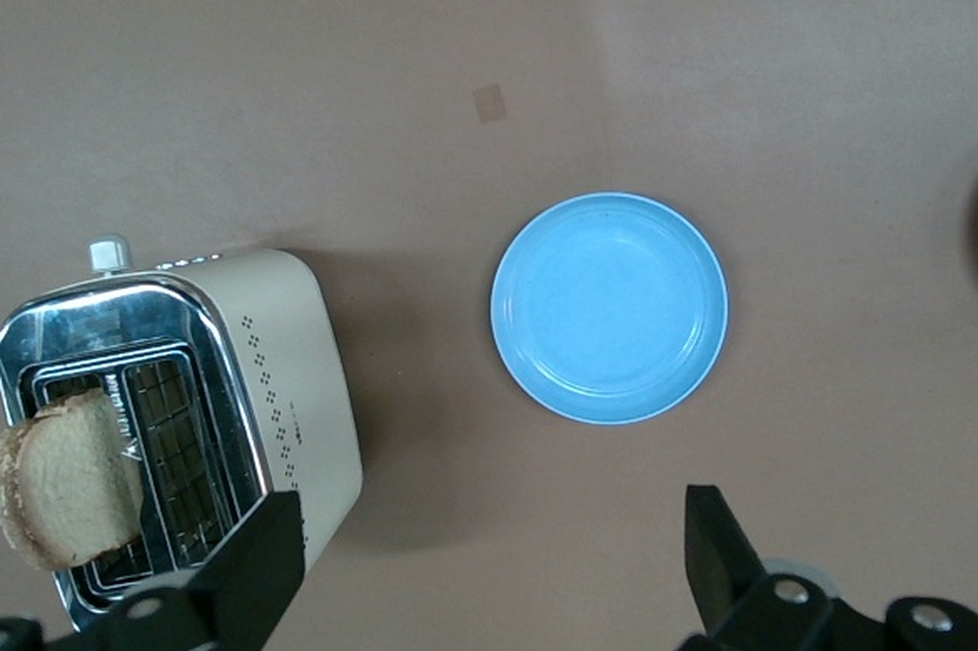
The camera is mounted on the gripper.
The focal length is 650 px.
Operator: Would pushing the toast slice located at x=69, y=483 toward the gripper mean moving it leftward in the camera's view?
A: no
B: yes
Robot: A
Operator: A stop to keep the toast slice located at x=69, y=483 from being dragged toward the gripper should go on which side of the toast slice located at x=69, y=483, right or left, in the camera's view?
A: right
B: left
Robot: A
